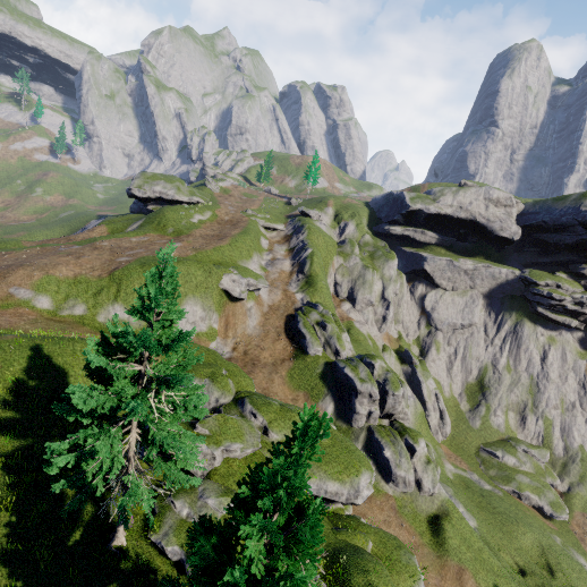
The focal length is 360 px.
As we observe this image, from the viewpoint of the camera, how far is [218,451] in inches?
759

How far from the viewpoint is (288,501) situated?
261 inches

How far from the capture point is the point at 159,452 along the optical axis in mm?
14775

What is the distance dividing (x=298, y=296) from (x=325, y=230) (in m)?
21.1

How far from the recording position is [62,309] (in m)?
33.8

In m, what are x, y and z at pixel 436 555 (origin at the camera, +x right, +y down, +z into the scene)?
(10.66, 19.52, 28.22)

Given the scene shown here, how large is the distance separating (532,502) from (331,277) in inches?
1601

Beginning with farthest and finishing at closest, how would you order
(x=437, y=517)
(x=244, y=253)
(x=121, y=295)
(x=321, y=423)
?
(x=244, y=253)
(x=121, y=295)
(x=437, y=517)
(x=321, y=423)

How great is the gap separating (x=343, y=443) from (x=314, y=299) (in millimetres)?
24313

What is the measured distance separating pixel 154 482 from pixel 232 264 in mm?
30342

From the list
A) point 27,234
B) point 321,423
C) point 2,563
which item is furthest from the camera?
point 27,234

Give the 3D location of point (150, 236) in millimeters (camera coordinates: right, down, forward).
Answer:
(-19513, -7855, 48391)

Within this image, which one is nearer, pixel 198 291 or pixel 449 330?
pixel 198 291

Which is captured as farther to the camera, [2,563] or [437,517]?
[437,517]

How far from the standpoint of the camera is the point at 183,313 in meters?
13.9

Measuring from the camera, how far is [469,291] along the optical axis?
6517 cm

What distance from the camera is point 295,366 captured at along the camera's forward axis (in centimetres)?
3835

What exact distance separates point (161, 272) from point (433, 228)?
2518 inches

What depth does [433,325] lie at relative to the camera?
64230mm

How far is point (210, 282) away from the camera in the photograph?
39819 mm

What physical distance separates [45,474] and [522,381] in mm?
66186

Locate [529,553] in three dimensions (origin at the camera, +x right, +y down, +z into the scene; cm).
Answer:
(2551, 2805, 4119)

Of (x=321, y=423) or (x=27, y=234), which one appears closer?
(x=321, y=423)
